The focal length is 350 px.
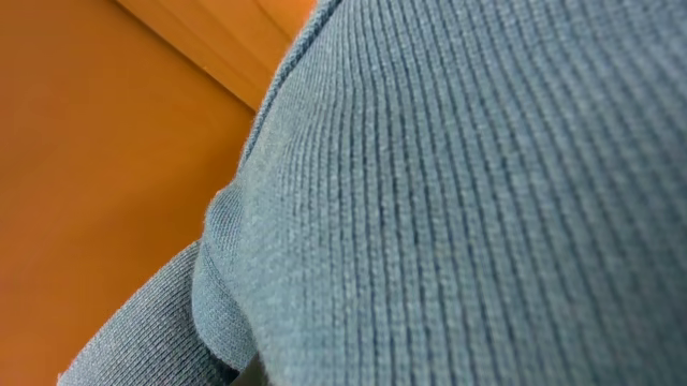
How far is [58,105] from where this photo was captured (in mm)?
309

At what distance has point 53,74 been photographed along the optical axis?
303 mm

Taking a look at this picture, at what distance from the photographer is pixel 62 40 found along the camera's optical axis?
0.304 meters

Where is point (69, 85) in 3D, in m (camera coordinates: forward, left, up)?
(0.312, 0.249, 0.099)

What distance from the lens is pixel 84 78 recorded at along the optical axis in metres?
0.319

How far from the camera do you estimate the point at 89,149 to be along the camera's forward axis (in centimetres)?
33.0

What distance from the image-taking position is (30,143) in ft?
0.985

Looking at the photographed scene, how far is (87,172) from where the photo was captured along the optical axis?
0.332 m

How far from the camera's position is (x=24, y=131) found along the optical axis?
0.971 feet

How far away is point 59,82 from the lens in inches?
12.08
